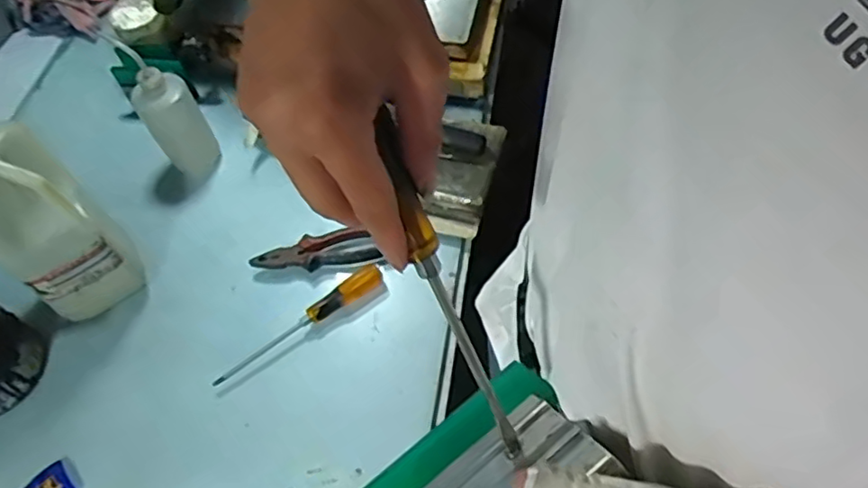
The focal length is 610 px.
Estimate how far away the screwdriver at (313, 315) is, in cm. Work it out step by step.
Edges: (212, 382), (380, 271)
Actual span across the view: about 25.4 cm
Span in the image = sqrt((380 - 212)^2 + (382 - 271)^2) = 201 px
Depth = focal length * actual span / span in the image = 610 * 25.4 / 201 = 77.1 cm
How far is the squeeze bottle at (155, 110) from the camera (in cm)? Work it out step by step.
Edges: (101, 30), (204, 177)
Actual span across the view: about 25.4 cm
Span in the image = sqrt((204 - 101)^2 + (177 - 30)^2) = 179 px
Depth = focal length * actual span / span in the image = 610 * 25.4 / 179 = 86.6 cm
